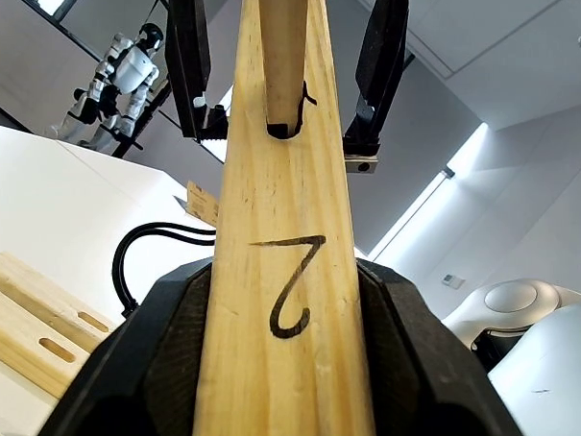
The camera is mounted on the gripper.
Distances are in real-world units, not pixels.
the spot at column 243, row 177 distance from the spot at column 32, row 234: 41 centimetres
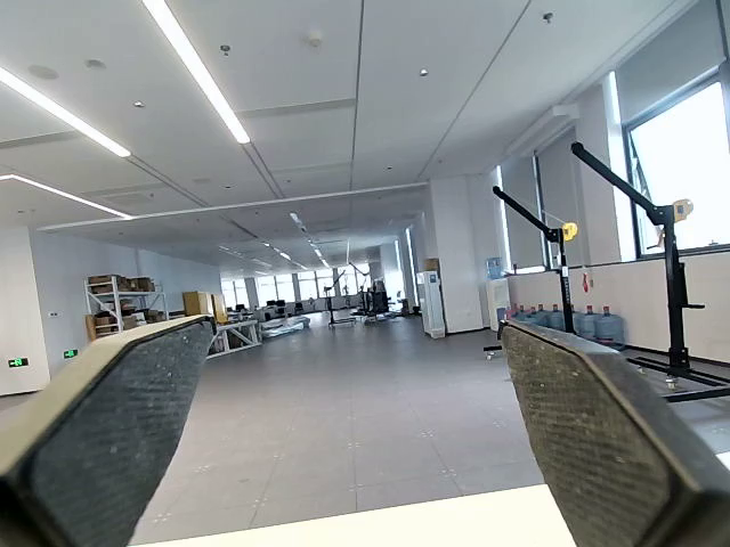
the spot at column 56, row 528 distance from the spot at column 167, row 398: 3 centimetres
